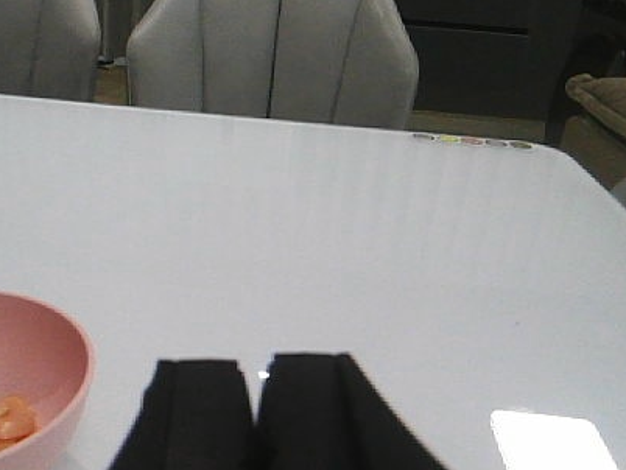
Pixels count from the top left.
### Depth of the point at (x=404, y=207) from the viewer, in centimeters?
70.3 centimeters

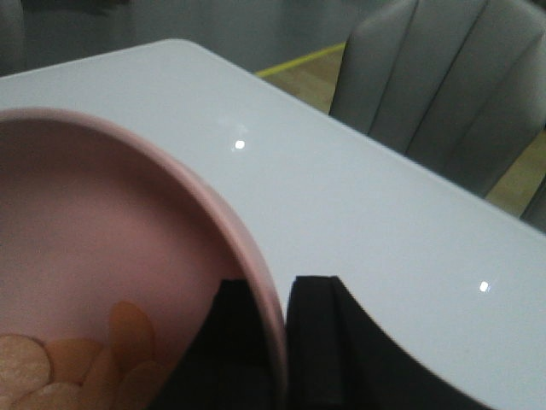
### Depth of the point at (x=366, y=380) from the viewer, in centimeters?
7.7 centimeters

